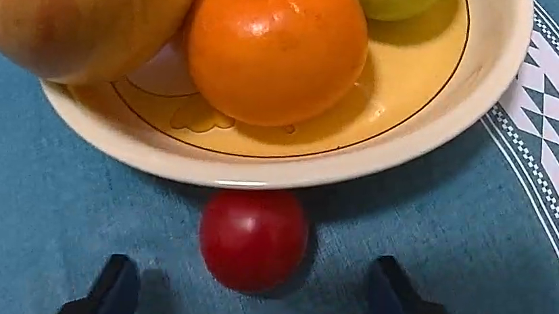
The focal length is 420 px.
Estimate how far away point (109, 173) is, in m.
0.152
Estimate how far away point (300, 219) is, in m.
0.113
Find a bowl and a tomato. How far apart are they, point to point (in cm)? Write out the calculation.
Bowl: at (487, 94), depth ≈ 10.3 cm
Tomato: at (253, 241), depth ≈ 10.8 cm
Difference across the image ≈ 7.7 cm
Depth difference = 10.8 − 10.3 = 0.5 cm
Total distance = √(difference across the image² + depth difference²) = √(7.7² + 0.5²) = 7.7 cm
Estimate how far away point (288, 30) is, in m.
0.107
